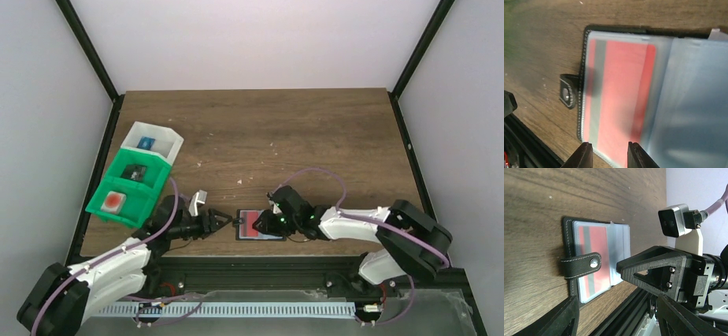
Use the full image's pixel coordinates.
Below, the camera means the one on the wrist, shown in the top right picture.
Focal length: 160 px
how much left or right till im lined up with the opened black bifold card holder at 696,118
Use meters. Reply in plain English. The arm's lateral step to align the jaws with the opened black bifold card holder at 696,118 is 0.041 meters right.
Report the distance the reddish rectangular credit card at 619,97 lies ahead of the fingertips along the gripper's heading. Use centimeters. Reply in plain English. Counting only the direction the gripper points, the reddish rectangular credit card at 619,97 is ahead of the jaw tips by 2.7 centimeters.
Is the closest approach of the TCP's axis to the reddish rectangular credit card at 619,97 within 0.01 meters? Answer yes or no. no
